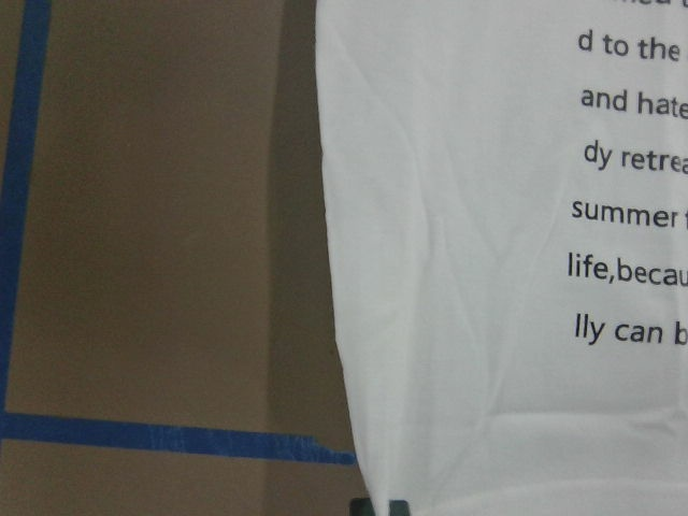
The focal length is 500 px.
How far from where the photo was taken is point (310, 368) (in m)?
0.20

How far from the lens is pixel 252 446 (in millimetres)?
196

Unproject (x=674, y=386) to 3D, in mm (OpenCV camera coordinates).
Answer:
(128, 49, 194)

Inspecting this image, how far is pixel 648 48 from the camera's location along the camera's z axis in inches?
7.98

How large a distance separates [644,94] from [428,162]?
94 millimetres

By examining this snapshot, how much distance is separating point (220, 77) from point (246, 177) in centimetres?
4.1

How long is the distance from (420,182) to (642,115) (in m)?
0.10

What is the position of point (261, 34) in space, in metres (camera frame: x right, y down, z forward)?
(-0.033, -0.090, 0.199)

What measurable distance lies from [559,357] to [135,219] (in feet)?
0.57

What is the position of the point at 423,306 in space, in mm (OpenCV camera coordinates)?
(29, 17, 187)

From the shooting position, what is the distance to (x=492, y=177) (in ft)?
0.65

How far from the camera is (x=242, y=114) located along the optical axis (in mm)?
198

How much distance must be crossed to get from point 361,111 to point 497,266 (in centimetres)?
7.9

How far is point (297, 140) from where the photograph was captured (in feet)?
0.66

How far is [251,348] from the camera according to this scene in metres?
0.20

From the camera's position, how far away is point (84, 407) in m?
0.19

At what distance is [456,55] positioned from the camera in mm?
199

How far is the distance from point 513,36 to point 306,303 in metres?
0.14
